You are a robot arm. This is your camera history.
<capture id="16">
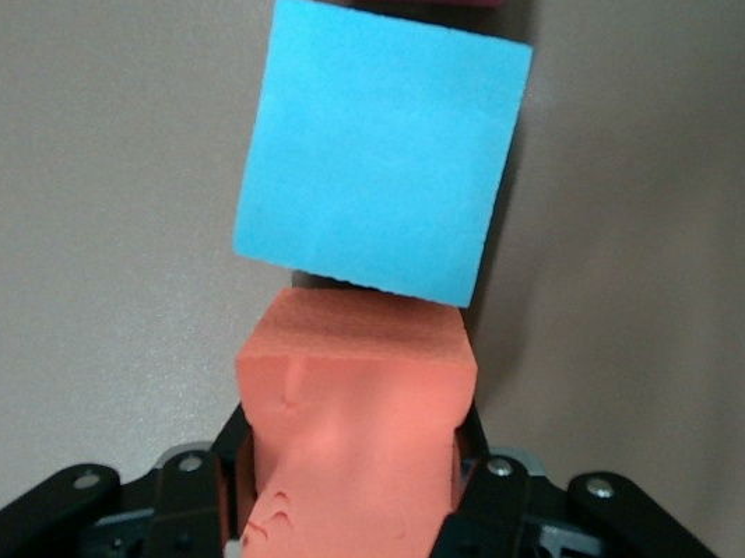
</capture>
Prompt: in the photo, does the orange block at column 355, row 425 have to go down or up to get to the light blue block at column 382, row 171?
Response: Up

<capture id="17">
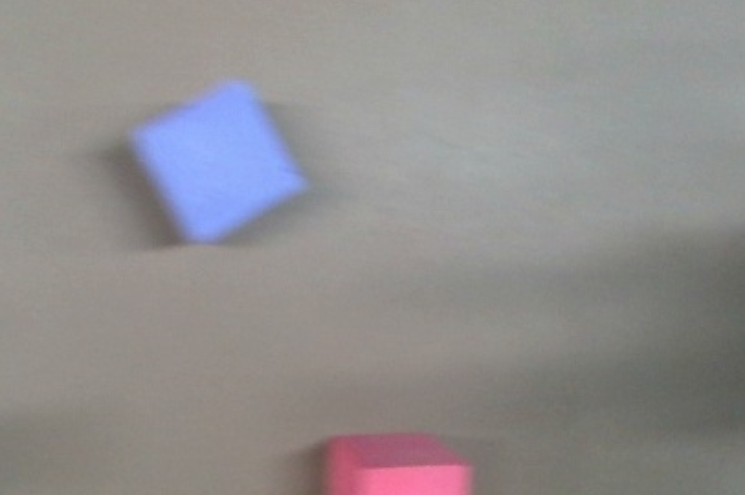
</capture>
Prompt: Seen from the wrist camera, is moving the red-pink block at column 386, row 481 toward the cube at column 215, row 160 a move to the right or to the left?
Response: Left

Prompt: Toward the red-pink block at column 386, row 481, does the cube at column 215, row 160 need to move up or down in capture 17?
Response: Down

